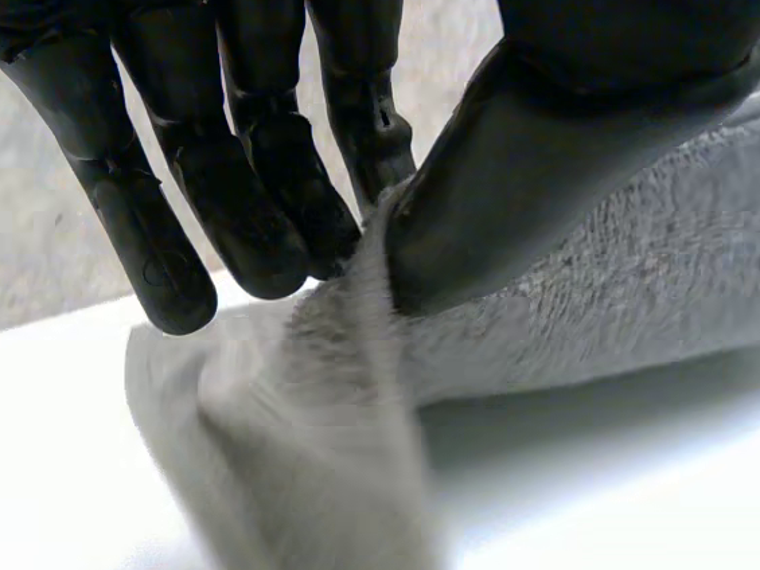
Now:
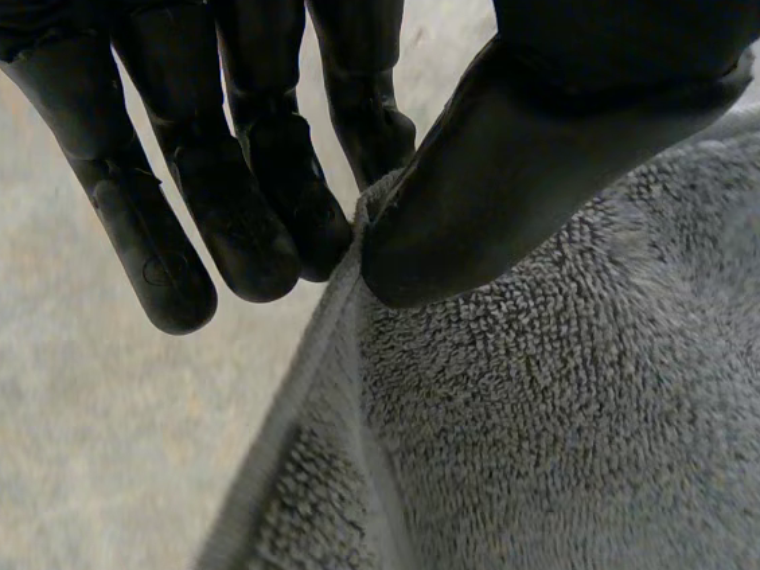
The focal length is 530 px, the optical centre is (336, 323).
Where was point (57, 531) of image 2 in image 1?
out of view
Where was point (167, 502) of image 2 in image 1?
out of view
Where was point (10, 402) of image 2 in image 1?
out of view
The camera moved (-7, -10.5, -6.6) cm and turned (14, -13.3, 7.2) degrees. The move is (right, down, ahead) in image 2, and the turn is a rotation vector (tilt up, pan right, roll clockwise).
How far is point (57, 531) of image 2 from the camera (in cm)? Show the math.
Match in image 1: out of view, so can't triangulate
Estimated depth ~ 60.5 cm
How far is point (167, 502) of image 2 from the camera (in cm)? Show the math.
Match in image 1: out of view, so can't triangulate
Estimated depth ~ 63.8 cm
